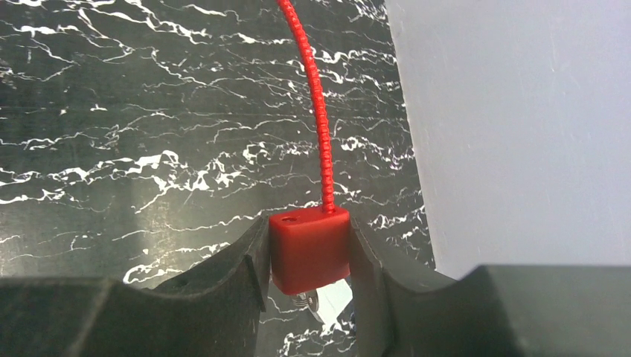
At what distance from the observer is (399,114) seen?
694 millimetres

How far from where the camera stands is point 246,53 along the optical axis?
511 mm

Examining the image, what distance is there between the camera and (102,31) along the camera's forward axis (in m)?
0.40

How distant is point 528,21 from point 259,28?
43.3 cm

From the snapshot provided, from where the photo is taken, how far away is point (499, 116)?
0.56 m

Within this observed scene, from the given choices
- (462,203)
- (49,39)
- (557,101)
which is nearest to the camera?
(49,39)

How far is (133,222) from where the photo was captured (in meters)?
0.39

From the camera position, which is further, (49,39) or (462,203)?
(462,203)

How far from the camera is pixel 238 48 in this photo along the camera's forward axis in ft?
1.66

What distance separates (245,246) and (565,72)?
1.872ft

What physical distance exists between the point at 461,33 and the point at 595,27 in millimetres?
203

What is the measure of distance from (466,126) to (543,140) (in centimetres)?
13.2

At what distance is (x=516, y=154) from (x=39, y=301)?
0.63 metres

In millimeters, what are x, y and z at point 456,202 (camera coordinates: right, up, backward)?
(280, -42, -641)

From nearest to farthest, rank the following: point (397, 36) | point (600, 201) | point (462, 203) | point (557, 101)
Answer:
point (600, 201) < point (557, 101) < point (462, 203) < point (397, 36)

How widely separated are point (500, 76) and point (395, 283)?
23.63 inches

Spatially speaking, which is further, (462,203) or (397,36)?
(397,36)

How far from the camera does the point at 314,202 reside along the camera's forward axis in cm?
54.2

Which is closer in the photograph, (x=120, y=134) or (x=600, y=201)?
(x=120, y=134)

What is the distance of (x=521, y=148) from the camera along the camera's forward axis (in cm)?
53.4

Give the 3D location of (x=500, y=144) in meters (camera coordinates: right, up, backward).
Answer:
(0.323, 0.065, -0.562)

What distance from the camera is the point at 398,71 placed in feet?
2.35

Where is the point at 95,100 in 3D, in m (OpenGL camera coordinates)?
(-0.268, 0.099, -0.387)
